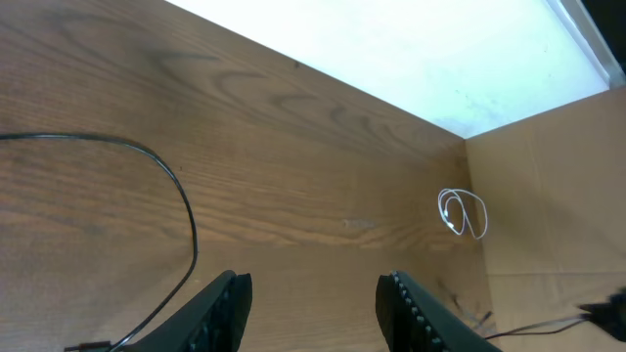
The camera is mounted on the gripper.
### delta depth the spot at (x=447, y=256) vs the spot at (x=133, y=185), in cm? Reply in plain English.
The spot at (x=447, y=256) is farther by 38.9 centimetres.

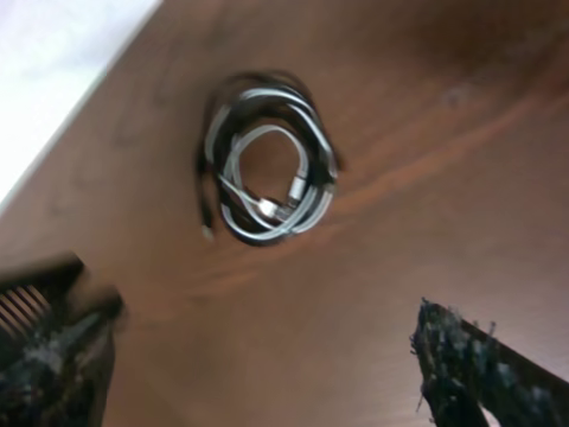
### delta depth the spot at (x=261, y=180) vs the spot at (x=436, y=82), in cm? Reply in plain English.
The spot at (x=261, y=180) is farther by 8.2 centimetres.

